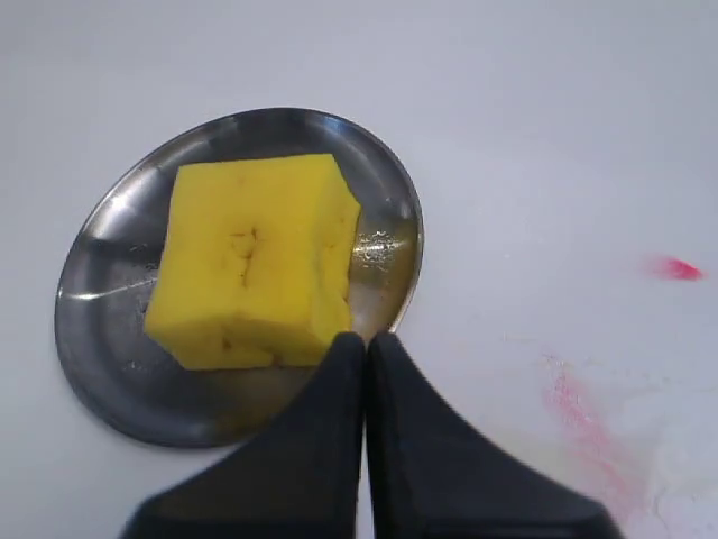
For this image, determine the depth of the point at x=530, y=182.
37.9 cm
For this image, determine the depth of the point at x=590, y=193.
36.5 cm
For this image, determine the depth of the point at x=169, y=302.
29.2 cm
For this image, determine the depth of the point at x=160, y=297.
29.5 cm
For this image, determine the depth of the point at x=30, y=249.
44.9 cm
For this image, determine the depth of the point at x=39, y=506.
33.8 cm
